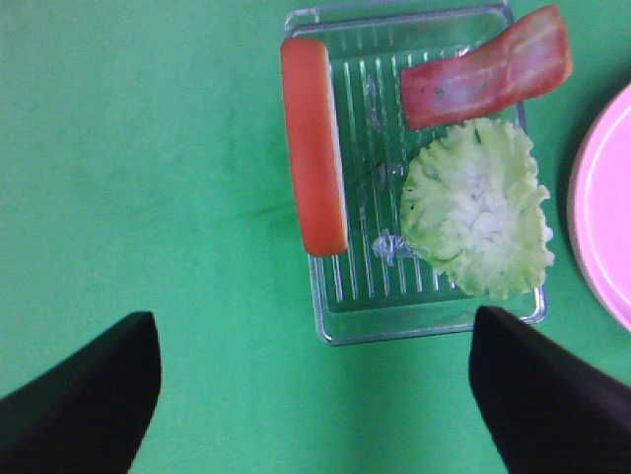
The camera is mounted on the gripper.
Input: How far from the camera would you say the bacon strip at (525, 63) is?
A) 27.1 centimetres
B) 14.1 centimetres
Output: A
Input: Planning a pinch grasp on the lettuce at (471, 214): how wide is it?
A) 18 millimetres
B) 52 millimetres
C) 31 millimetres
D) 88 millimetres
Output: D
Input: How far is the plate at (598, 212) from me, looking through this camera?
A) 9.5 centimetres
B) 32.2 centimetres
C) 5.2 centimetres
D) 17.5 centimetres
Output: B
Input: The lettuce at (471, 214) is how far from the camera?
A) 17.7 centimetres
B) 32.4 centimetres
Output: B
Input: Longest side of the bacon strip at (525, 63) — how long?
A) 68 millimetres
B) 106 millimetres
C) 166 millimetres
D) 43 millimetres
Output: B
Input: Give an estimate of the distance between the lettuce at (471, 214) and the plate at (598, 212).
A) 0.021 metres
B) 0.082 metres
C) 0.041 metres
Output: B
